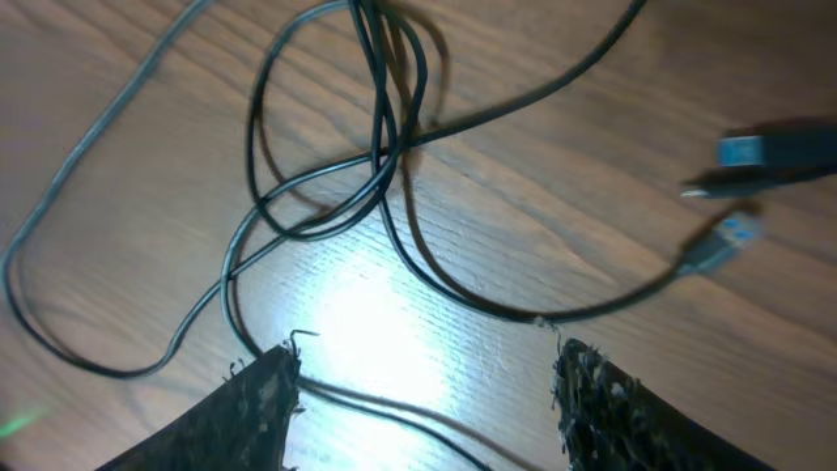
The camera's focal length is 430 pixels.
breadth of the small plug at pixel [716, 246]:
1.6 centimetres
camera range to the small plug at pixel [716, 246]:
19.3 centimetres
